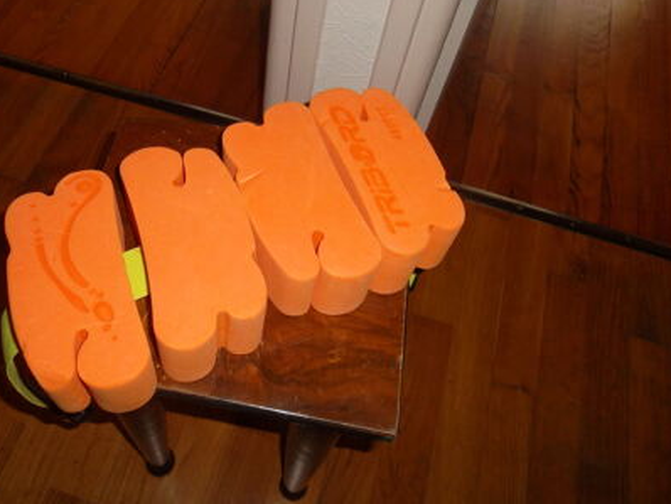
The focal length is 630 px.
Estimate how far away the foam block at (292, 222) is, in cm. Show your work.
Endpoints: (273, 106), (342, 314)
Real size ≈ 20.8 cm
Apparent size = √((342 - 273)² + (314 - 106)²) = 219 px
Depth = focal length × real size / apparent size = 630 × 20.8 / 219 = 59.8 cm
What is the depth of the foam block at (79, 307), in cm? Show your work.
Endpoints: (70, 172), (125, 412)
Real size ≈ 18.2 cm
Apparent size = √((125 - 70)² + (412 - 172)²) = 246 px
Depth = focal length × real size / apparent size = 630 × 18.2 / 246 = 46.6 cm
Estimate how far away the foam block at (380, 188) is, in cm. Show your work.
Endpoints: (332, 89), (399, 290)
Real size ≈ 21.0 cm
Apparent size = √((399 - 332)² + (290 - 89)²) = 212 px
Depth = focal length × real size / apparent size = 630 × 21.0 / 212 = 62.4 cm
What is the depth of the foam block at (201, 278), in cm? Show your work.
Endpoints: (155, 147), (204, 377)
Real size ≈ 21.1 cm
Apparent size = √((204 - 155)² + (377 - 147)²) = 235 px
Depth = focal length × real size / apparent size = 630 × 21.1 / 235 = 56.6 cm
